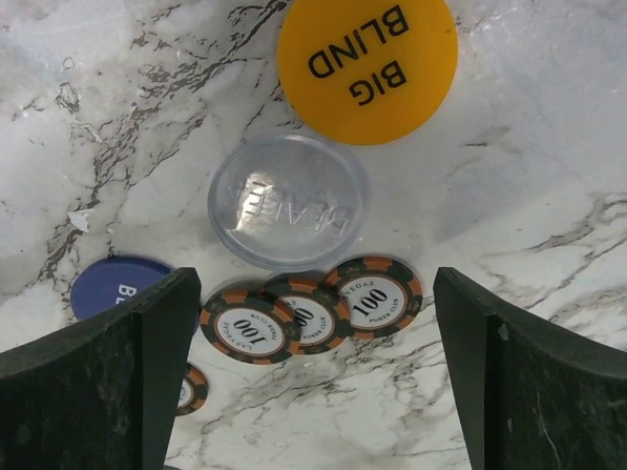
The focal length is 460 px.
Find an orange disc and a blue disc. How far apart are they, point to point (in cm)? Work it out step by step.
Orange disc: pixel (367, 57), depth ~ 12.3 cm
Blue disc: pixel (120, 276), depth ~ 16.5 cm
Gap in the image plane ~ 10.8 cm
Depth gap = 16.5 - 12.3 = 4.2 cm
Distance = sqrt(gap in the image plane**2 + depth gap**2) = sqrt(10.8**2 + 4.2**2) = 11.6 cm
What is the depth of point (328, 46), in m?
0.12
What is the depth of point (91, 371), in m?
0.08
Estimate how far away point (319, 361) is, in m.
0.20
